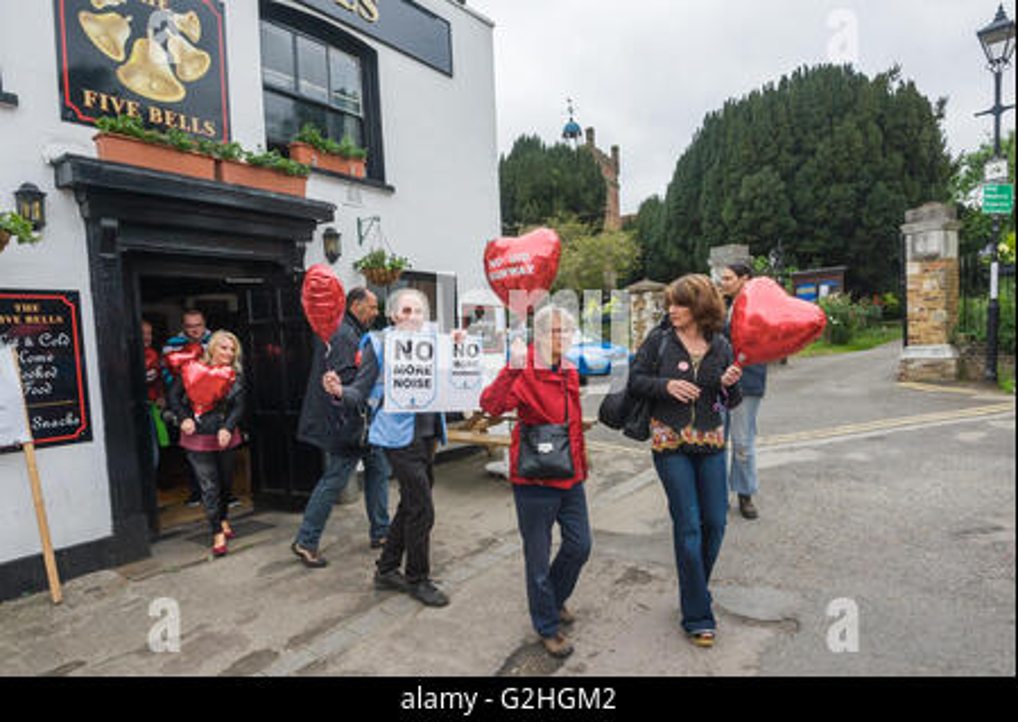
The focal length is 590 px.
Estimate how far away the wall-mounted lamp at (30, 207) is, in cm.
386.7
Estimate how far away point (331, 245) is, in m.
5.73
